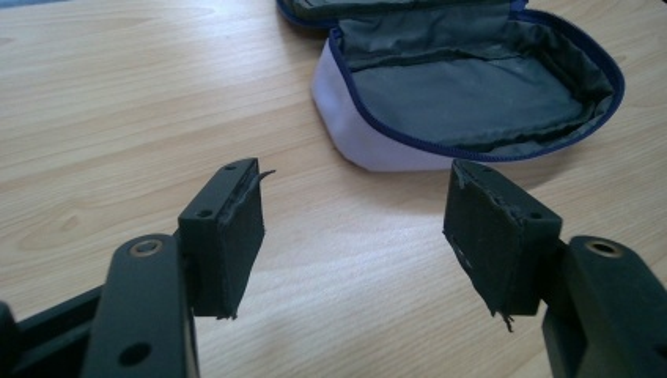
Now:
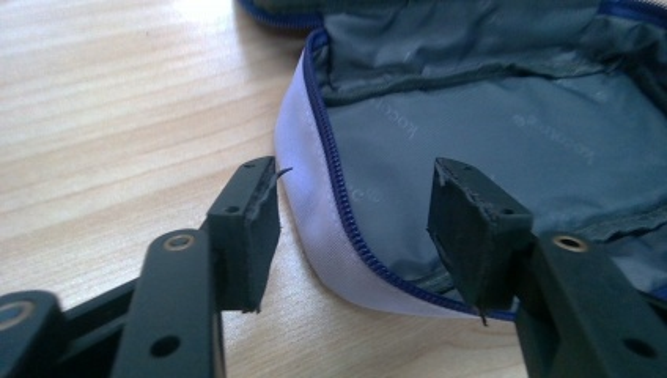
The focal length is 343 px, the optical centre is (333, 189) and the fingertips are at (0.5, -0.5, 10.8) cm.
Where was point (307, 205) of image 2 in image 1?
[335, 112]
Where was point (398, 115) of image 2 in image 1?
[386, 79]
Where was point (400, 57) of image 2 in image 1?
[385, 46]
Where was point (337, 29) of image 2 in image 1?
[346, 27]
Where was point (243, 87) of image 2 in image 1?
[288, 65]
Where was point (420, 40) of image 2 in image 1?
[398, 35]
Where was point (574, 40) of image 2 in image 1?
[498, 36]
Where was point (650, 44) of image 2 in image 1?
[544, 37]
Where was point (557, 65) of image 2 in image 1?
[489, 52]
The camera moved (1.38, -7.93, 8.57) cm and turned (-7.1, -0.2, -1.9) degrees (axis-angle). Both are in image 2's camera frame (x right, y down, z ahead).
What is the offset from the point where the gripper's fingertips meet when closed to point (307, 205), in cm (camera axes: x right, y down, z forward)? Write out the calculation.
Same point in image 1: (335, 112)
Lens distortion: small
Without the rotation = (335, 112) rotated by (7.1, 0.2, 1.9) degrees = (340, 66)
Disparity in y = 66 - 205 = -139 px
Pixels from centre = 66 - 189 = -123 px
Depth = (focal length * move down - pixels from centre * move ahead) / disparity = (343 * (-7.93) - (-123) * 8.57) / (-139) = (-2719.99 - (-1054.11)) / (-139) = -1665.88 / (-139) = 12.0 cm
Right of the camera = (x - centre x) * depth / focal length = (307 - 333) * 12.0 / 343 = -0.9 cm
Down from the camera = (y - centre y) * depth / focal length = (205 - 189) * 12.0 / 343 = 0.6 cm
Offset = (right, down, depth) - fingertips = (-0.9, 0.6, 12.0) - (0.5, -0.5, 10.8) = (-1.4, 1.1, 1.2) cm
Between the fingers? maybe
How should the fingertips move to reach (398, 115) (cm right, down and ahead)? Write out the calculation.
Same point in image 1: (386, 79)
Lens distortion: small
Without the rotation = (386, 79) rotated by (7.1, 0.2, 1.9) degrees = (394, 32)
Disparity in y = 32 - 115 = -83 px
Pixels from centre = 32 - 189 = -157 px
Depth = (focal length * move down - pixels from centre * move ahead) / disparity = (343 * (-7.93) - (-157) * 8.57) / (-83) = (-2719.99 - (-1345.49)) / (-83) = -1374.5 / (-83) = 16.6 cm
Right of the camera = (x - centre x) * depth / focal length = (398 - 333) * 16.6 / 343 = 3.1 cm
Down from the camera = (y - centre y) * depth / focal length = (115 - 189) * 16.6 / 343 = -3.6 cm
Offset = (right, down, depth) - fingertips = (3.1, -3.6, 16.6) - (0.5, -0.5, 10.8) = (2.6, -3.1, 5.8) cm
Between the fingers? no
